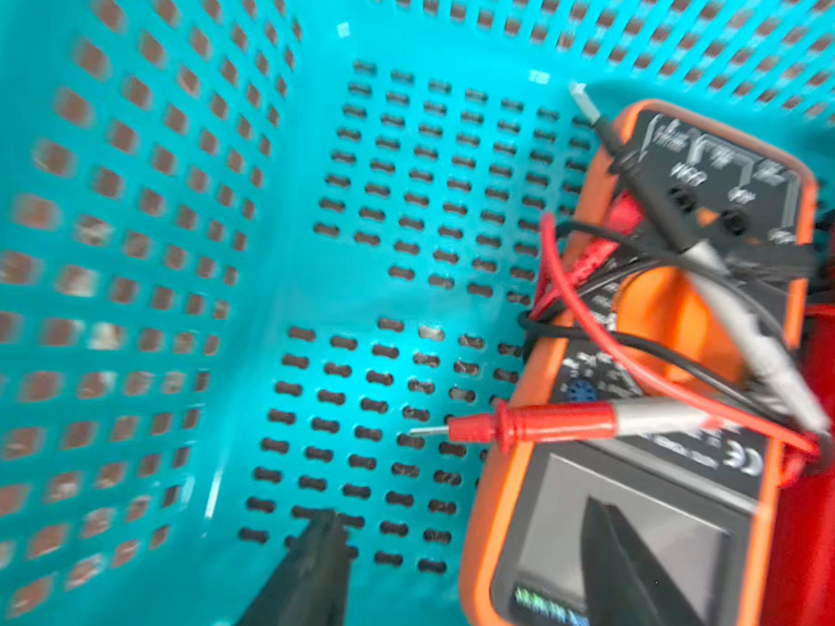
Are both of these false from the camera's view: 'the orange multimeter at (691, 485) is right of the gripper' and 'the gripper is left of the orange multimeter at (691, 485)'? no
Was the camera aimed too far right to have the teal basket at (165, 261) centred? yes
